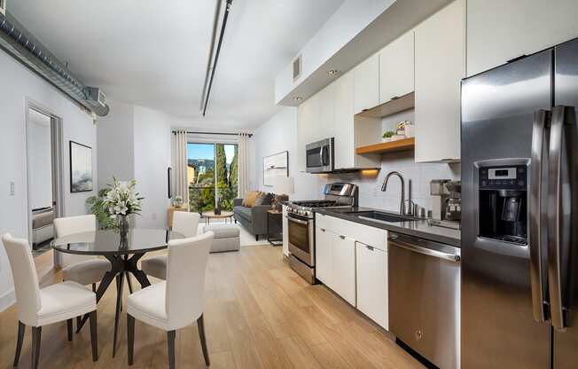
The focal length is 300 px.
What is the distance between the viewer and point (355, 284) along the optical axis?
2.71 m

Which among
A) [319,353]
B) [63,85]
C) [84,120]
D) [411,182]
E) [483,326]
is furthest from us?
[84,120]

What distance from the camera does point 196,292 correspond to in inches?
76.0

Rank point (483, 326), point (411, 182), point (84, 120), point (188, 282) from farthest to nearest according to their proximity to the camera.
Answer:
point (84, 120) → point (411, 182) → point (188, 282) → point (483, 326)

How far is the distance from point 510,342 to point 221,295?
2638 mm

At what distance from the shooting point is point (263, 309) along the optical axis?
294 cm

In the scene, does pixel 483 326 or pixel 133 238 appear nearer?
pixel 483 326

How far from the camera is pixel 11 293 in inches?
121

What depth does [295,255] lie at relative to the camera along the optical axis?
13.3 feet

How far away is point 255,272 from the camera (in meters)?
4.06

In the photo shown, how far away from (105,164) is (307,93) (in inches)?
183

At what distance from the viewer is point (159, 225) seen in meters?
7.26

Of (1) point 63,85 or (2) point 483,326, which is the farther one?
(1) point 63,85

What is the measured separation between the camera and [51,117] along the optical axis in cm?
416

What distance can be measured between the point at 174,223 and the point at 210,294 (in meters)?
0.90

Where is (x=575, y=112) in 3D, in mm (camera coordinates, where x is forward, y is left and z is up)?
(1121, -1071, 270)

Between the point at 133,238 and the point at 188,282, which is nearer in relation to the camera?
the point at 188,282

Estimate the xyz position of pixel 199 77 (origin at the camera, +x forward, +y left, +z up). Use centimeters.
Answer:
(478, 142, 170)

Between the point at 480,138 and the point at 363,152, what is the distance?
1.68 m

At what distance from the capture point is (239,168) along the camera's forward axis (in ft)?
31.3

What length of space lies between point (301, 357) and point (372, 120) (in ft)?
7.94

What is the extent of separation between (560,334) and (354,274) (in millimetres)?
1619

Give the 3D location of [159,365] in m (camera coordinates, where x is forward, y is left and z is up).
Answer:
(2.03, 0.88, -1.22)
